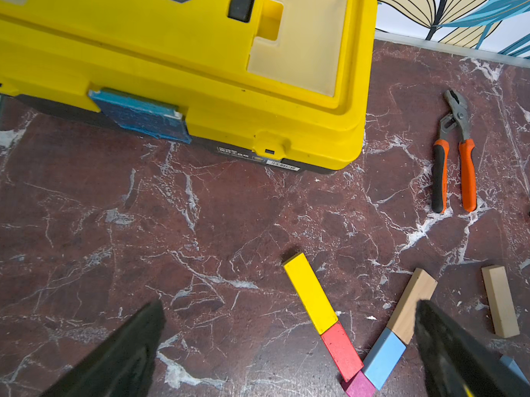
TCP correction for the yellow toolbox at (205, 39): left: 5.9 centimetres / up: 8.0 centimetres
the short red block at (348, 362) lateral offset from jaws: right: 7.5 centimetres
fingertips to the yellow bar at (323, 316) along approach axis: 14.7 centimetres
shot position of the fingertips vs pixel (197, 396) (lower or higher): higher
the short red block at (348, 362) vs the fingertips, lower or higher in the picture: lower
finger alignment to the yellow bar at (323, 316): right: 4.4 centimetres / down: 21.6 centimetres
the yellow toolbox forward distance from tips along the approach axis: 14.2 centimetres
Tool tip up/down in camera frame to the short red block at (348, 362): down
